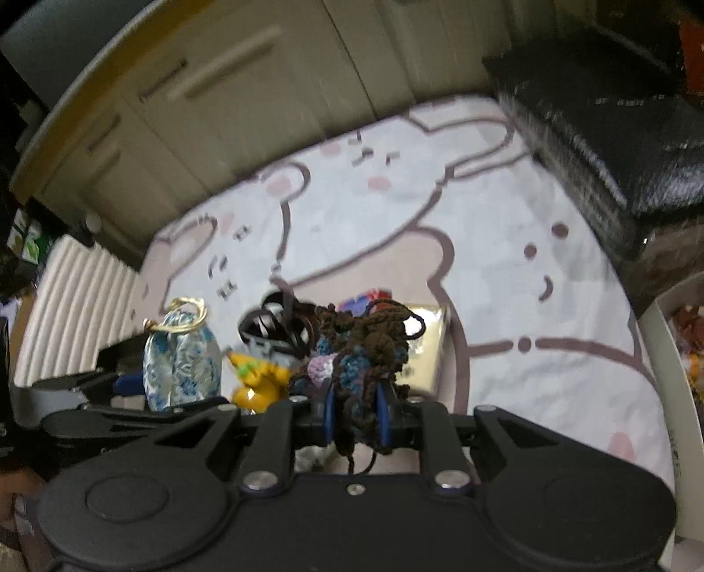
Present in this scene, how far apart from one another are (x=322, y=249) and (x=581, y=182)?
307 mm

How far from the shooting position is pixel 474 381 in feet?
0.870

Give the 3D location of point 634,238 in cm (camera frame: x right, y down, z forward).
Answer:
(25.4, -6.9, 21.7)

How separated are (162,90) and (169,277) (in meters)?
0.329

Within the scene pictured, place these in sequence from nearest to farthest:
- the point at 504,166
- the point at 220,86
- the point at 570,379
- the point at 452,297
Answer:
the point at 570,379 < the point at 452,297 < the point at 504,166 < the point at 220,86

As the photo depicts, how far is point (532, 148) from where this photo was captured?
340 mm

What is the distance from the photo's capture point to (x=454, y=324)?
0.293 meters

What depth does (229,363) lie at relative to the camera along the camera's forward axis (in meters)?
0.369

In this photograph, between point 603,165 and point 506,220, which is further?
point 506,220

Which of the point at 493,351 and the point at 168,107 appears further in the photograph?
the point at 168,107

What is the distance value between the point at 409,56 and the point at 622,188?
36.1cm

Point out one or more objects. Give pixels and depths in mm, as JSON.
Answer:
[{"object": "yellow toy", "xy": [260, 383], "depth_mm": 284}, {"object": "gold box", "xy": [423, 343], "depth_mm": 269}, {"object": "pouch", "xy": [183, 365], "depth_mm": 205}]

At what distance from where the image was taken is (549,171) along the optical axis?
32.3cm

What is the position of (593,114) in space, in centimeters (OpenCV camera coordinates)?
(25.9, -22.0, 24.3)

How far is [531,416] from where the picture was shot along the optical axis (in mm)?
235

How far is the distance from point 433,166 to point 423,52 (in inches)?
7.99

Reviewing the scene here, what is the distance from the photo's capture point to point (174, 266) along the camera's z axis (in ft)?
1.697

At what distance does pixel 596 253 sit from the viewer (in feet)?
0.885
